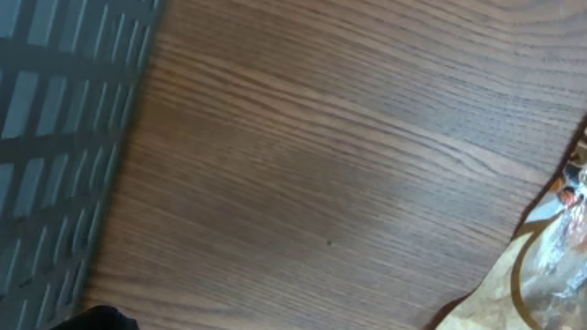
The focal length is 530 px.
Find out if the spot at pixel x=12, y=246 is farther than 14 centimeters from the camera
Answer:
yes
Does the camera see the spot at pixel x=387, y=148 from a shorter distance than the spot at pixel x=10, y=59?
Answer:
no
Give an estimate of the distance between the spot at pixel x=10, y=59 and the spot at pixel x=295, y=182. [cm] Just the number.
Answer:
19.8
